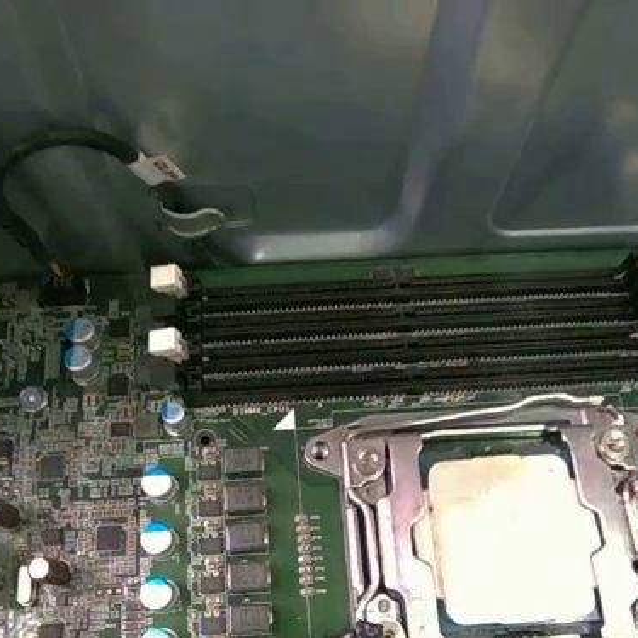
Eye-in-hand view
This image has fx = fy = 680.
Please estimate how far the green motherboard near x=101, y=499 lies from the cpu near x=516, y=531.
11.4 centimeters
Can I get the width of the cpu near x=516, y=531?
5.0 centimeters
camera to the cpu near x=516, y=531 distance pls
17.9 centimeters
